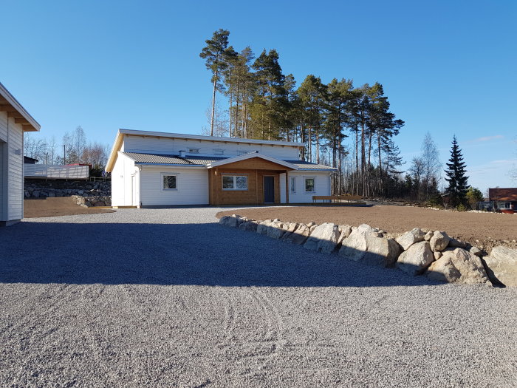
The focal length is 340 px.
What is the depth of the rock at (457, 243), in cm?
560.2
